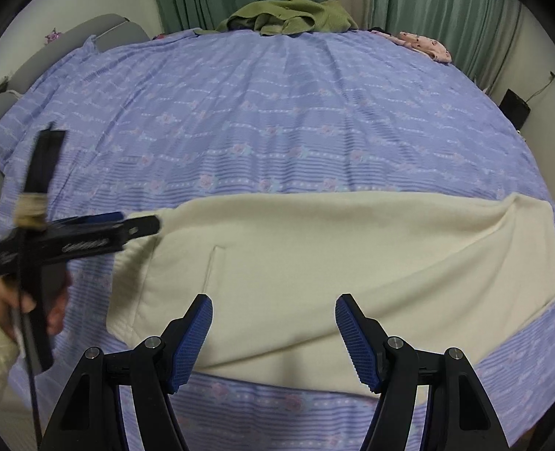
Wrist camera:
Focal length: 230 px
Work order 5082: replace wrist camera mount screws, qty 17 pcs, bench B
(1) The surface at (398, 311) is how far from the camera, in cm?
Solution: 20.0cm
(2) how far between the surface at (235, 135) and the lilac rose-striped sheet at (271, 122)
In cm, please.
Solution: 6.4cm
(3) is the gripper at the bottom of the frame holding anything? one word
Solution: nothing
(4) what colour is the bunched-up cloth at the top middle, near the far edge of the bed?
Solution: olive green
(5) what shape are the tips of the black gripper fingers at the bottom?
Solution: rounded
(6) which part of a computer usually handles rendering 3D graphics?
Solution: the GPU
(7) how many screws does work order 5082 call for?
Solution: 17 pcs
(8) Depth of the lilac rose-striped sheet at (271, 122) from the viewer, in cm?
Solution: 34.3cm
